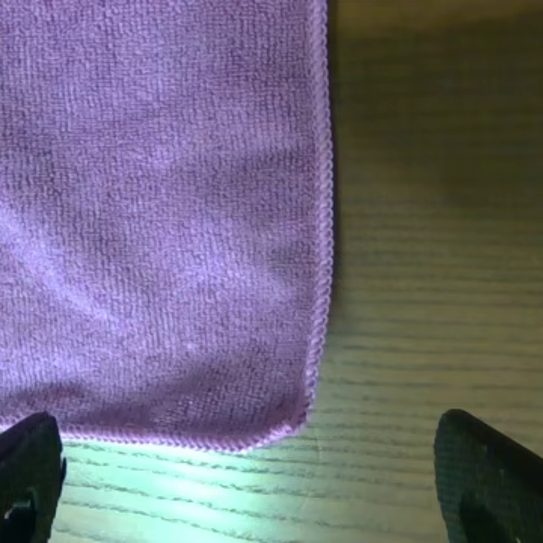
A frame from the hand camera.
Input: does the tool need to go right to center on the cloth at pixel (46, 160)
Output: nope
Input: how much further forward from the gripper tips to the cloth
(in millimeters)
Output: Along the tool axis, the cloth sits beyond the tool tip by 79 mm.
